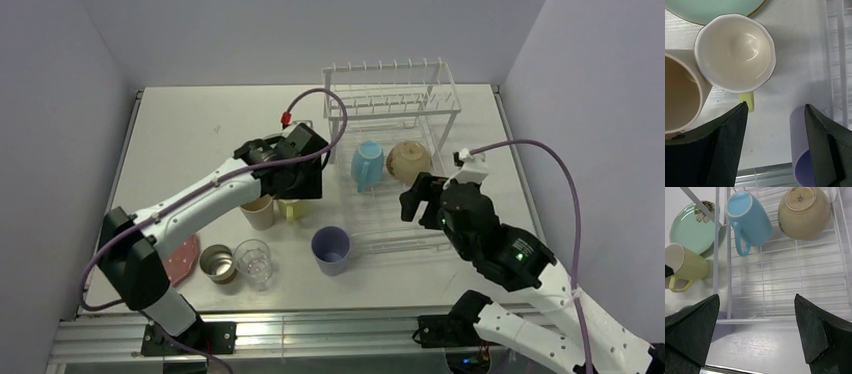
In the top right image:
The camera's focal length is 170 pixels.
<question>Which is closer to the manipulator's fingertips, the mint-green plate at (711, 1) or the yellow cup at (735, 52)? Answer in a sentence.</question>
<answer>Out of the mint-green plate at (711, 1) and the yellow cup at (735, 52), the TCP is closer to the yellow cup.</answer>
<question>how much left or right till im lined up with the lavender cup at (798, 144)
Answer in a sentence.</question>
<answer>In the left-right direction, the lavender cup at (798, 144) is displaced from the claw by 3 cm to the right.</answer>
<question>how far in front of the tool tip is the cream mug at (669, 94), along the approach
Answer in a sentence.</question>
<answer>Depth-wise, along the approach, the cream mug at (669, 94) lies in front of the fingers by 5 cm.</answer>
<question>Should the hand be moved left or right to match up with the cream mug at (669, 94)? Answer in a sentence.</question>
<answer>To reach the cream mug at (669, 94), the hand has to go left.</answer>
